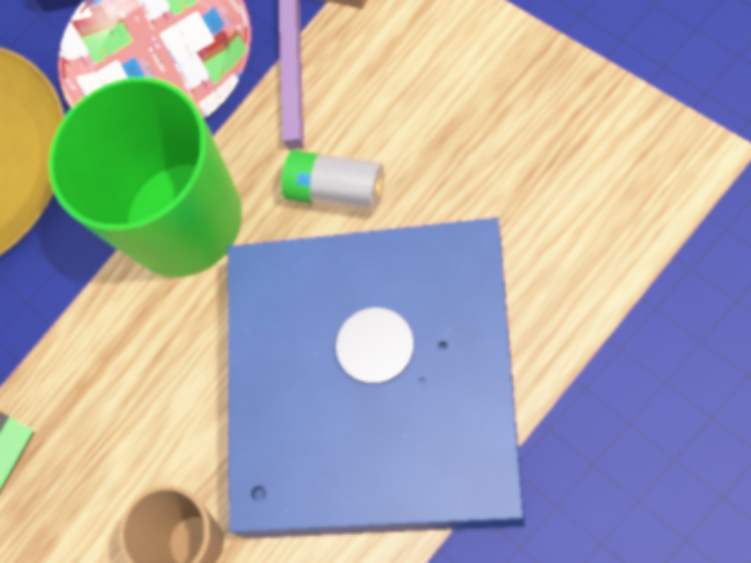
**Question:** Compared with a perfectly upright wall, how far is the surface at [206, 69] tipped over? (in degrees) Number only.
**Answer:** 90

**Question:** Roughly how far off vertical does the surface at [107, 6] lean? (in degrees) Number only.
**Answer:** 56

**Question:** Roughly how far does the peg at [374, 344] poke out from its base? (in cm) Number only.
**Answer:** 0.7

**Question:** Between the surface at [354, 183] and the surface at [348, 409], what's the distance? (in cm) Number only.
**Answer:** 14.8

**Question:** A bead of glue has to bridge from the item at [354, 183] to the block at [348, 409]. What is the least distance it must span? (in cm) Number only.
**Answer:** 2.3

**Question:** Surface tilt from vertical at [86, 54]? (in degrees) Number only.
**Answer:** 58

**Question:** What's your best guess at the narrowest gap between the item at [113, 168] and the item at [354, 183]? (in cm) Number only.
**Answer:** 3.0

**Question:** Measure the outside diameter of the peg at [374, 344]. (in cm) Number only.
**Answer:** 4.5

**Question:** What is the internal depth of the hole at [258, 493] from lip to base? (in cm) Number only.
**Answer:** 0.9

